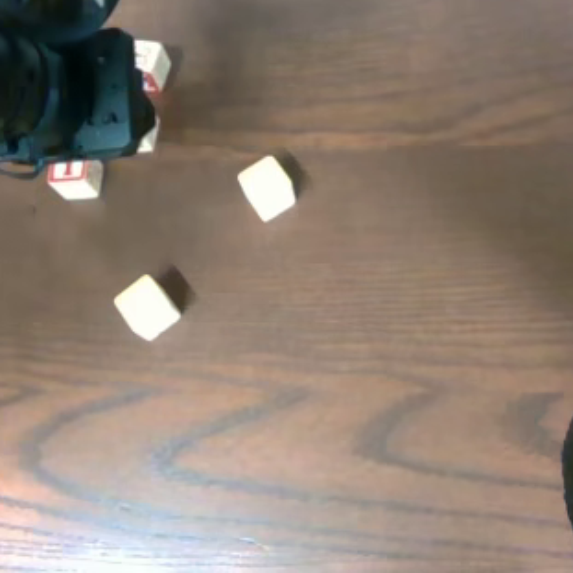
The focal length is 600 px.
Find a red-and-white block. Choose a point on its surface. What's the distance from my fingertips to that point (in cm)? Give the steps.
Where the fingertips would meet: pixel (262, 458), depth ≈ 9.5 cm
Red-and-white block: pixel (87, 179), depth ≈ 45.9 cm
Forward = object depth − fingertip depth = 45.9 − 9.5 = 36.4 cm
Right of the fingertips ≈ -13.5 cm
Down from the fingertips ≈ -8.0 cm
Total distance = √(forward² + right² + down²) = √(36.4² + (-13.5)² + (-8.0)²) = 39.6 cm
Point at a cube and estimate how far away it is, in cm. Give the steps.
Location: (148, 308)
Edge pixels: (129, 286), (165, 331)
Size in the image = √((165 − 129)² + (331 − 286)²) = 58 px
Real size ≈ 4.1 cm
Depth = focal length × real size ÷ size in the image = 600 × 4.1 ÷ 58 = 42.4 cm
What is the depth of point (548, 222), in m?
0.414
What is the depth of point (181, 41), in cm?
52.7
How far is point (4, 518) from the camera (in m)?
0.401
